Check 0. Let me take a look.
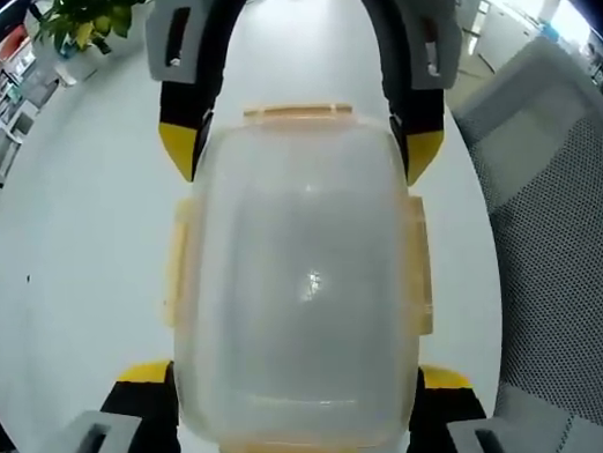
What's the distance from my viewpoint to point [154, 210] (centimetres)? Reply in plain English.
That's 20.1 cm.

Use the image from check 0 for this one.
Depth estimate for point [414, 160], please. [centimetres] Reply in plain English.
11.1 cm, roughly.

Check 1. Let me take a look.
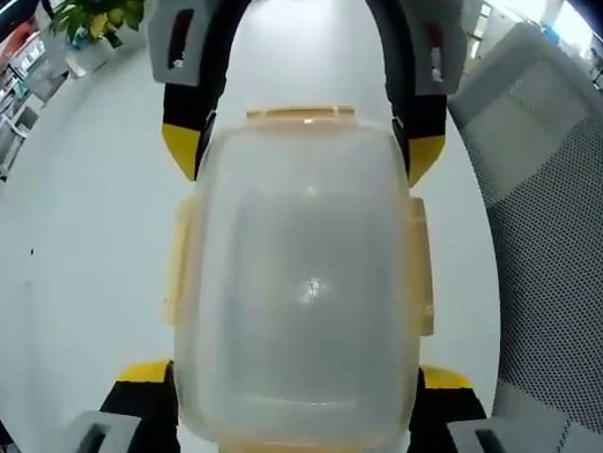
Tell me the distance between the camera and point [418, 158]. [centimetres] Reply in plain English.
Roughly 11.0 cm from the viewpoint.

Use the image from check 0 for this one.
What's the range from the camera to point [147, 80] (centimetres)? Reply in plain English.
About 30.3 cm.

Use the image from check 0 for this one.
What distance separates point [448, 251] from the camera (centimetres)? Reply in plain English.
It's roughly 16.9 cm from the lens.

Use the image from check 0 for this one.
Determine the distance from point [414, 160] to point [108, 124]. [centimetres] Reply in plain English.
I get 41.8 cm.

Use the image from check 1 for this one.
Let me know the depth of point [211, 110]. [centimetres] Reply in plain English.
Roughly 10.0 cm from the viewpoint.

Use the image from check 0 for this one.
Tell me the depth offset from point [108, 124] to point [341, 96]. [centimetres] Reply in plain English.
-3.9 cm.

